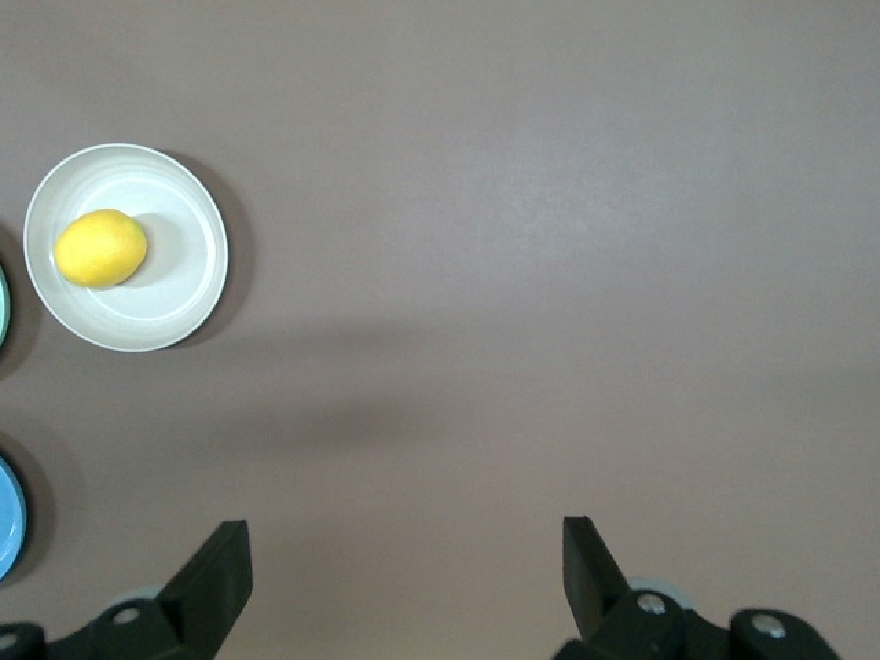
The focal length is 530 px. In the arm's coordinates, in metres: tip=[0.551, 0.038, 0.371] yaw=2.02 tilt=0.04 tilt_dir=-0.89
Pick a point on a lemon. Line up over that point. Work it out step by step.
Lemon: pixel (99, 250)
Spot straight below the gripper: (444, 344)
Error right in the picture ~ -0.303 m
Error up in the picture ~ 0.097 m
Picture right, in the arm's axes = (cos(yaw), sin(yaw)) = (cos(2.02), sin(2.02)) = (-0.434, 0.901)
Picture up, in the arm's axes = (-sin(yaw), cos(yaw)) = (-0.901, -0.434)
Move = error right * picture right + error up * picture up = -0.303 * (-0.434, 0.901) + 0.097 * (-0.901, -0.434) = (0.044, -0.315) m
Target = tip + move = (0.551, 0.038) + (0.044, -0.315) = (0.595, -0.277) m
Length of the move = sqrt(0.044**2 + (-0.315)**2) = 0.318 m
Already lined up (within 0.02 m)? 0.318 >= 0.02, so no
